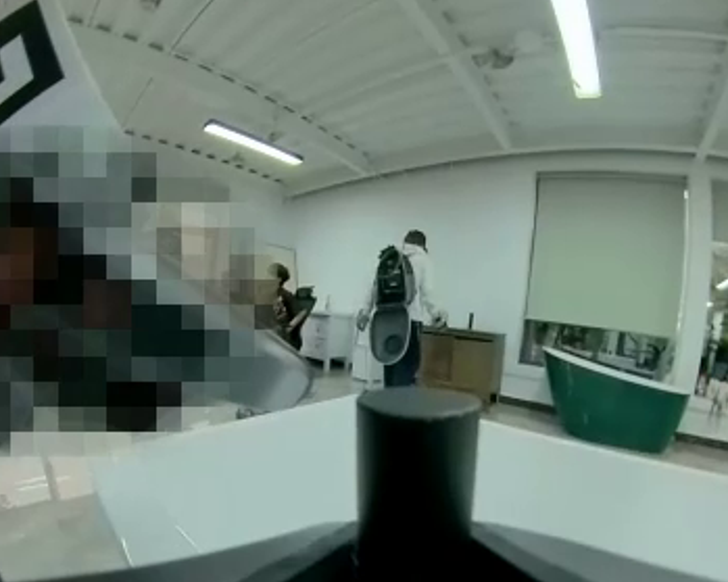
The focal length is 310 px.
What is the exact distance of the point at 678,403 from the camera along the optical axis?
1.49 metres

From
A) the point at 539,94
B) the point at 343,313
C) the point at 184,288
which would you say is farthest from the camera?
the point at 343,313

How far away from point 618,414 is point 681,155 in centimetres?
262.7

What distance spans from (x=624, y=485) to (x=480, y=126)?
347.3 cm

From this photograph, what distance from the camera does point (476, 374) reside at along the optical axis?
2651 mm

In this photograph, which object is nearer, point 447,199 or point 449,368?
point 449,368

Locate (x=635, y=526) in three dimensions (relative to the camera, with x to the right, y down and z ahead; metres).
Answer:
(0.429, 0.359, 0.294)

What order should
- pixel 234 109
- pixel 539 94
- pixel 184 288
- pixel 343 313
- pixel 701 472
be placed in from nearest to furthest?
pixel 184 288 < pixel 701 472 < pixel 539 94 < pixel 234 109 < pixel 343 313

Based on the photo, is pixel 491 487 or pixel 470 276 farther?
pixel 470 276

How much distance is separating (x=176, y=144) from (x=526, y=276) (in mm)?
4517

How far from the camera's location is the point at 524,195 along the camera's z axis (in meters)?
3.13

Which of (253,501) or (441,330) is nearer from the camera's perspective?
(253,501)

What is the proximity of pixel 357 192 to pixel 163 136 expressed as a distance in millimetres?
2653

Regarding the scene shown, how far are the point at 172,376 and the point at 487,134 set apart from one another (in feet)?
12.46

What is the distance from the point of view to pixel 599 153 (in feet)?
8.78

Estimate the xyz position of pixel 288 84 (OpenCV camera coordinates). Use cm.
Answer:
(-72.9, -192.9, 285.0)

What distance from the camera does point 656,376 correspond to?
7.082 ft

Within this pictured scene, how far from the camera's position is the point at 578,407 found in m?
1.97

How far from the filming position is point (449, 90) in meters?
2.66

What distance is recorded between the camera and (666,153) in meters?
2.25

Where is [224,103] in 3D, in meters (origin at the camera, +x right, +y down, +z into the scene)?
(-1.323, -1.783, 2.849)

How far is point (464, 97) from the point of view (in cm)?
269.2

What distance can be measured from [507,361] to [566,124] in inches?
98.35
